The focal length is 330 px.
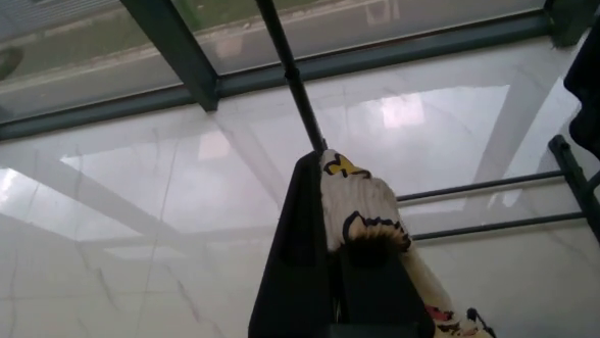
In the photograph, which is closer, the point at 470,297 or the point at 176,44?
the point at 470,297

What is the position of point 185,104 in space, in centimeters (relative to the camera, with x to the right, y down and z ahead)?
(-53.0, -29.8, 152.4)

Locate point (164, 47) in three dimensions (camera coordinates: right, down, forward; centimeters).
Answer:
(-50.6, -45.5, 123.1)

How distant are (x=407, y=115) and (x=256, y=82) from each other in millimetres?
637

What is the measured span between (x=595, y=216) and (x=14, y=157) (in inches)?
93.56

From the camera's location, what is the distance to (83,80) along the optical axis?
4.759 ft

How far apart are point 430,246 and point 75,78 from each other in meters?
1.592

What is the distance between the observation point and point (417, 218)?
3.547 ft

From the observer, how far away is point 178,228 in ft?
4.150

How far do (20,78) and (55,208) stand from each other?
59.7 centimetres

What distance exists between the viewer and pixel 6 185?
61.63 inches

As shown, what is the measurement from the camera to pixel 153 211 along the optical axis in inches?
52.01

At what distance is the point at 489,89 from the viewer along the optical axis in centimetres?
122.6

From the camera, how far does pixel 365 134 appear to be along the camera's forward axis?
49.71 inches

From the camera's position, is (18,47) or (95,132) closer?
(18,47)

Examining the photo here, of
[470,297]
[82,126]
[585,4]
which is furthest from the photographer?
[82,126]

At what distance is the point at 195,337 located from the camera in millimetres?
1065

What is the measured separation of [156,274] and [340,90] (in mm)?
1005

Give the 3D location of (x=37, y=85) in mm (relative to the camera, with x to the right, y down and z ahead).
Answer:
(-1190, -380, 1468)

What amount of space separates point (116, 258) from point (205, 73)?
2.734 ft

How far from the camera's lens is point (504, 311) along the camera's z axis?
0.918 m

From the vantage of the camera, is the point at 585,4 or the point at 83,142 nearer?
the point at 585,4

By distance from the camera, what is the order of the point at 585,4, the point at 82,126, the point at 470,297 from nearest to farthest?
1. the point at 470,297
2. the point at 585,4
3. the point at 82,126
